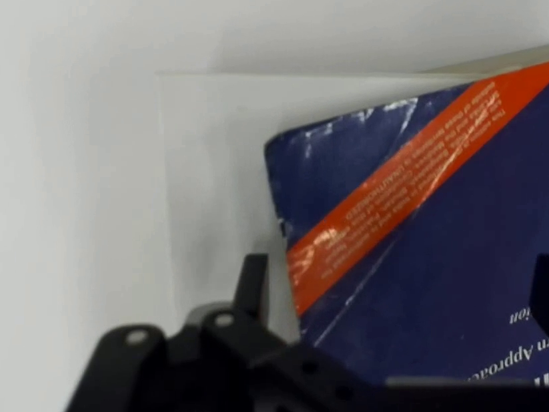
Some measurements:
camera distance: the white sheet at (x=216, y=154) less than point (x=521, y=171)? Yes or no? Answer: yes
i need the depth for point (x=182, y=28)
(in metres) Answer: Depth: 0.204 m.
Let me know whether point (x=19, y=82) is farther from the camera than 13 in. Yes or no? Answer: no
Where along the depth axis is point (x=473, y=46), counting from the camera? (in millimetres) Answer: Depth: 238 mm.
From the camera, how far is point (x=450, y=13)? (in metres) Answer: I'd say 0.231 m.
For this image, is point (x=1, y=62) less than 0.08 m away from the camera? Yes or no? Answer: no
